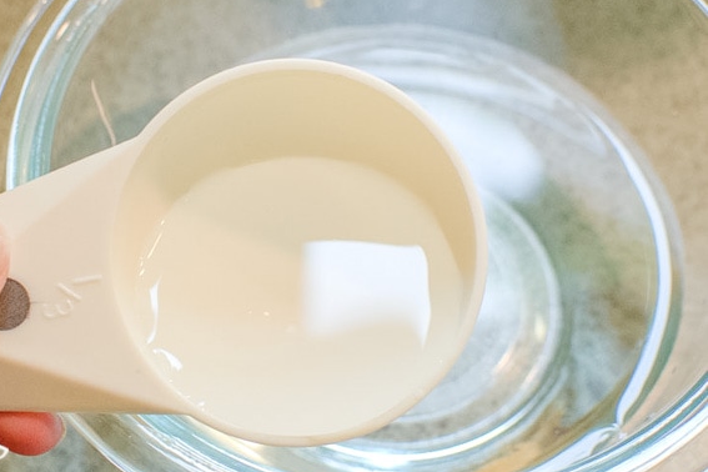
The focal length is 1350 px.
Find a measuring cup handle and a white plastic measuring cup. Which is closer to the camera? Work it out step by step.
Measuring cup handle: pixel (55, 305), depth ~ 20.5 cm
White plastic measuring cup: pixel (240, 266), depth ~ 22.7 cm
Compare the depths: 20.5 < 22.7
Closer: measuring cup handle
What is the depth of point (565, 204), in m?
0.281
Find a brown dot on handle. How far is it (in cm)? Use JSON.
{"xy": [9, 307], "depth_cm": 20.6}
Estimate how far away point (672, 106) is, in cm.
26.6
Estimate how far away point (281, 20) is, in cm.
28.4
